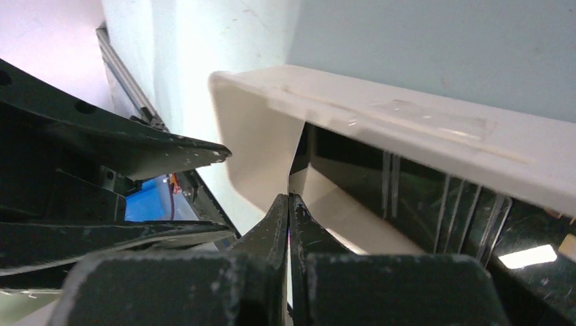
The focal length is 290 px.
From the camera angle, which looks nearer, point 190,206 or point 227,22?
point 227,22

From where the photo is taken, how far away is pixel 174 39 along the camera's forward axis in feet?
1.14

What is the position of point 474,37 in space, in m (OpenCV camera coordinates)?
(0.080, -0.055, 0.126)

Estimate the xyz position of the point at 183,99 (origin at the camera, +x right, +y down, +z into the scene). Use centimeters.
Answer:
(-14.7, -8.9, 40.1)

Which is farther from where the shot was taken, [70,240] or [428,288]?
[70,240]

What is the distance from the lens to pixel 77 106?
0.15 m

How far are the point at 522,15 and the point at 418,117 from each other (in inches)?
2.15

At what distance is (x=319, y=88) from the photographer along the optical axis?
6.27 inches

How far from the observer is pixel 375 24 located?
15.6cm

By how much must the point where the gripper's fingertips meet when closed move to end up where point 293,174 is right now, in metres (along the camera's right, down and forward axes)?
(0.003, -0.009, 0.090)

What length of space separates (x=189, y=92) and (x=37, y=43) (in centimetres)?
42.0

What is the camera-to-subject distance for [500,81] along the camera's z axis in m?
0.13

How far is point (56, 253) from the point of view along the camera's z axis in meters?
0.12

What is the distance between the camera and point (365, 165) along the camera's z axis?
0.624 feet

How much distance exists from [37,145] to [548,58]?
0.24m

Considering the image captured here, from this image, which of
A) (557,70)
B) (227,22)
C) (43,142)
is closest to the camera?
(557,70)

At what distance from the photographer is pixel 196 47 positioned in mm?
315

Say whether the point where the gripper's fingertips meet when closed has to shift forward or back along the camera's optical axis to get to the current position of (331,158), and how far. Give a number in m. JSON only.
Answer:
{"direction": "forward", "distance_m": 0.066}

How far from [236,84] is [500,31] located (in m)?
0.13

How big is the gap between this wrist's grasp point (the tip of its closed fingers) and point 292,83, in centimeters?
6.7

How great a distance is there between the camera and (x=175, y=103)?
432 mm

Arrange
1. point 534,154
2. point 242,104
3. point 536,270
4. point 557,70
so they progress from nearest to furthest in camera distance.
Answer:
1. point 534,154
2. point 557,70
3. point 536,270
4. point 242,104

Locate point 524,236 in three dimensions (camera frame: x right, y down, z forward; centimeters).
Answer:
(10.5, 3.2, 12.9)

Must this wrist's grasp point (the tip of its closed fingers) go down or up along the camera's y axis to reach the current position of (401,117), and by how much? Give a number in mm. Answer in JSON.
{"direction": "up", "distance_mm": 36}

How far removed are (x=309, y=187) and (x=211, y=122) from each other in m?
0.19
